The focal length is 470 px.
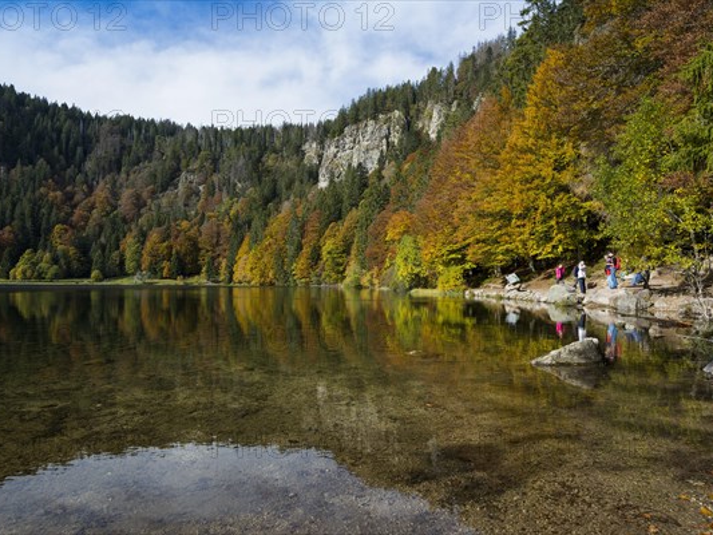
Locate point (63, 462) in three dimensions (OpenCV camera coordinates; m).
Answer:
(-4.16, 2.77, 6.58)

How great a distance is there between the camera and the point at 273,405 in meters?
9.49

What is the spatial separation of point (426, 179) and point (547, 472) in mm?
65005

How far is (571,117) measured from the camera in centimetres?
3417

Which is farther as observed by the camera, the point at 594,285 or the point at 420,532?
the point at 594,285

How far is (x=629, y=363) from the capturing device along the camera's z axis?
42.9ft

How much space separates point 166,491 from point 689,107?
26818 millimetres

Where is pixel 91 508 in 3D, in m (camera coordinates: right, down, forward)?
(-3.00, 2.73, 5.25)

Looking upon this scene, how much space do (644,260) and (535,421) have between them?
49.9ft

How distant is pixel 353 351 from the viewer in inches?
632

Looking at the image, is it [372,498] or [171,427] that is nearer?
[372,498]

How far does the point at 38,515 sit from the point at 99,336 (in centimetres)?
1673

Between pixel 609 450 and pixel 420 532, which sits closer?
pixel 420 532

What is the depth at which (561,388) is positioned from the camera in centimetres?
1060

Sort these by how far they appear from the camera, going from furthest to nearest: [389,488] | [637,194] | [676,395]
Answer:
1. [637,194]
2. [676,395]
3. [389,488]

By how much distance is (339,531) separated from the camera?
4.80 meters

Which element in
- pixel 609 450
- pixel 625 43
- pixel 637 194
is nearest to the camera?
pixel 609 450

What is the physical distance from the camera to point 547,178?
118 ft

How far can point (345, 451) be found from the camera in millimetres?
7037

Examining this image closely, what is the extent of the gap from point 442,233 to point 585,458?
42.0 m

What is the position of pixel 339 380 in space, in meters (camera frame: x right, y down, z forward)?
(-0.44, 2.81, 11.70)

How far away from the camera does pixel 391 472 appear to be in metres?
6.26

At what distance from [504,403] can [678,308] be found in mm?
18593
